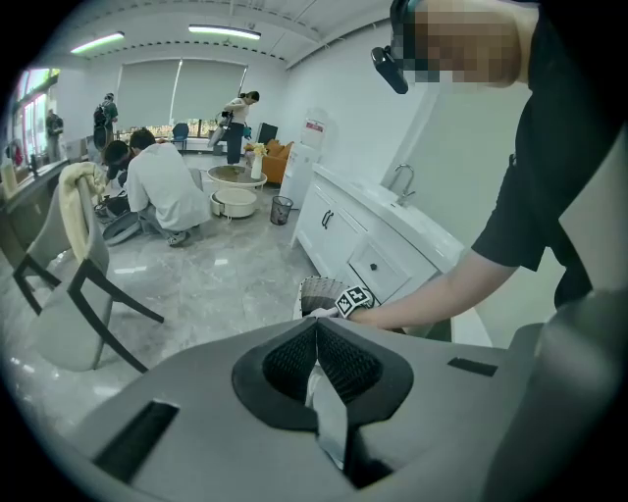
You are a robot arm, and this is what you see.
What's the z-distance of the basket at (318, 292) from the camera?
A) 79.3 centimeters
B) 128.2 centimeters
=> A
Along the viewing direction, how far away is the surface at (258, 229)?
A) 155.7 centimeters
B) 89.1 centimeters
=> A
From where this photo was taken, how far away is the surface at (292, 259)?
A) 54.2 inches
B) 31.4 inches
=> A
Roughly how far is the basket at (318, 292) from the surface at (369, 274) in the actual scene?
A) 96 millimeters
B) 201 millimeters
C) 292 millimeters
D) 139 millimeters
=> C
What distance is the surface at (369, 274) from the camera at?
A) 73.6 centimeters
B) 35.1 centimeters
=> A
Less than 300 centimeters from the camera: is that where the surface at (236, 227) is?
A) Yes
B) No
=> A
